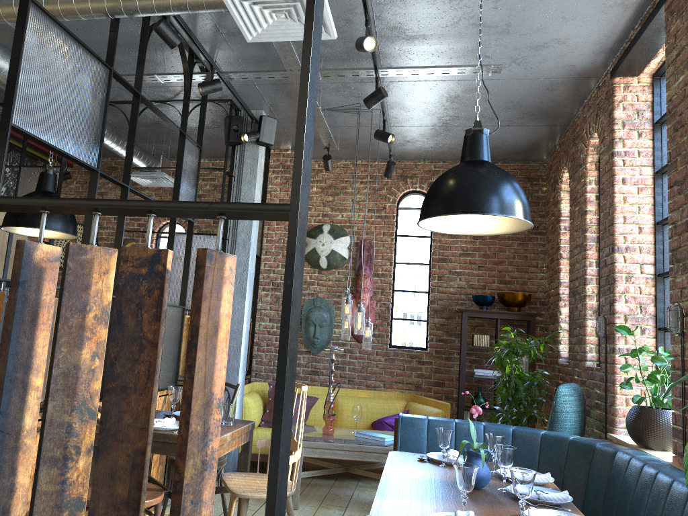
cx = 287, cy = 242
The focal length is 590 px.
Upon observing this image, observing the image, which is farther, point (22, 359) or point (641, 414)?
point (641, 414)

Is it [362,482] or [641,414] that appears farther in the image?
[362,482]

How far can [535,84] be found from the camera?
455cm

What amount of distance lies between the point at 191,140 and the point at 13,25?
1.40m

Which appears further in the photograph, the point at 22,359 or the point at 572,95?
the point at 572,95

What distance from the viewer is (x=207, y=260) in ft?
2.15

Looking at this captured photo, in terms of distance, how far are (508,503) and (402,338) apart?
4.05 meters

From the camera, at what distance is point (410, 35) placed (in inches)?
157

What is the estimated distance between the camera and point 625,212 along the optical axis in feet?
12.9

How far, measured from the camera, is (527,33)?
12.6 ft

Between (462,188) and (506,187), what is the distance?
19 centimetres

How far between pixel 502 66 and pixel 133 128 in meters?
2.48

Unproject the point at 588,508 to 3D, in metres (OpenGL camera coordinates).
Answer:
(1.61, -1.42, -3.16)

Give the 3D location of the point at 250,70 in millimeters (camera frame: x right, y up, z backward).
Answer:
(-284, 1285, -4426)

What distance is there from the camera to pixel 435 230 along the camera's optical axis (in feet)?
10.0

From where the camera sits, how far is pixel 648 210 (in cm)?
390

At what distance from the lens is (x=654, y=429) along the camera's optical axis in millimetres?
3158

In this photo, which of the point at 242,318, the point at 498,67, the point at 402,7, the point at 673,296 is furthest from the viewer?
the point at 242,318

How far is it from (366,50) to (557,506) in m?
2.49

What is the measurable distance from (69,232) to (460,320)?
4061 millimetres

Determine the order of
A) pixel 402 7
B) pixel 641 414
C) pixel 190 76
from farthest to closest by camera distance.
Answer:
pixel 190 76, pixel 402 7, pixel 641 414

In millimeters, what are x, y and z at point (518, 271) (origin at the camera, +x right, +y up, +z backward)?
(2424, -305, -6222)

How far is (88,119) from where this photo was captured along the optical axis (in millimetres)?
3152
